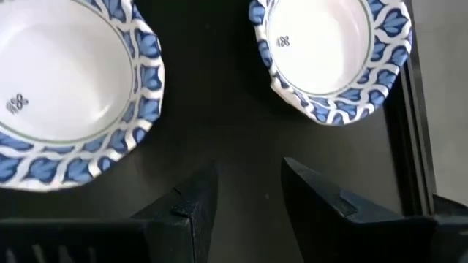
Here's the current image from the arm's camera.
**Question:** Are the gripper fingertips closer than 34 centimeters to the bowl at (335, 42)? Answer in JSON.
**Answer:** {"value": true}

